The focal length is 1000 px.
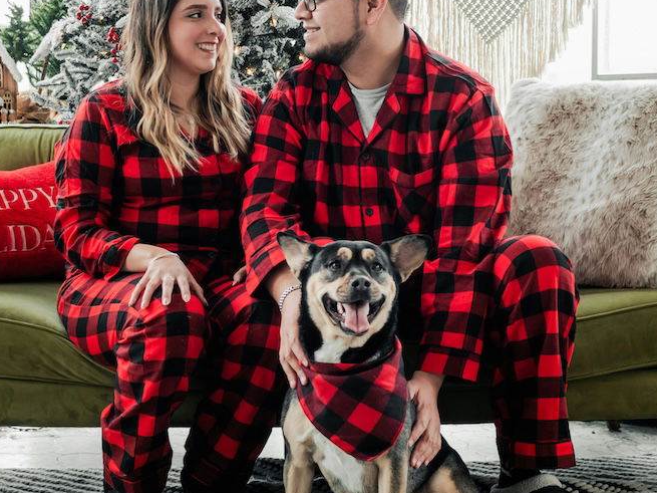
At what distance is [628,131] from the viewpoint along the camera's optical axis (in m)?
2.56

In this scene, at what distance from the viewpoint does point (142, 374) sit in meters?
1.87

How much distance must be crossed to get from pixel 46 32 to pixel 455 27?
203 cm

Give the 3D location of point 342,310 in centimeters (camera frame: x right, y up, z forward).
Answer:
(2, -11, 169)

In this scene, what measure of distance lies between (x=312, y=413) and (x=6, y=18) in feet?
13.5

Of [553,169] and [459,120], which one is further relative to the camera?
[553,169]

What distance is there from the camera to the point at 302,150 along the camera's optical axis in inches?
83.3

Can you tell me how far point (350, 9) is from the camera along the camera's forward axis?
79.9 inches

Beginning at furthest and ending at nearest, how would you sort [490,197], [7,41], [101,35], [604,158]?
[7,41]
[101,35]
[604,158]
[490,197]

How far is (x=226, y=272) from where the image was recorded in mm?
2170

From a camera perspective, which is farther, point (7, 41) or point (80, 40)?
point (7, 41)

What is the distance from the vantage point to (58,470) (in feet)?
8.13

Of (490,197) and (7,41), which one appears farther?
(7,41)

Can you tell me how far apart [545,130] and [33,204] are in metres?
1.35

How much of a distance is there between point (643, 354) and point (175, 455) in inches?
49.5

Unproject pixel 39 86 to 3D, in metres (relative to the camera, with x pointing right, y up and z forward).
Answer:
(-1.15, 0.64, 3.94)

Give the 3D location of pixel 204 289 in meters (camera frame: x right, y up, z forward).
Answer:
(-0.26, -0.09, 2.11)

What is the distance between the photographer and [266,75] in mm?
3712

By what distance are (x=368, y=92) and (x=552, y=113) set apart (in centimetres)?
77

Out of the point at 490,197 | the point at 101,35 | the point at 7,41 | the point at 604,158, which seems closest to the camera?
the point at 490,197

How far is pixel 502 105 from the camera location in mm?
5107

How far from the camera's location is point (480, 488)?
91.4 inches

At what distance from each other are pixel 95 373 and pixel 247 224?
1.49 feet
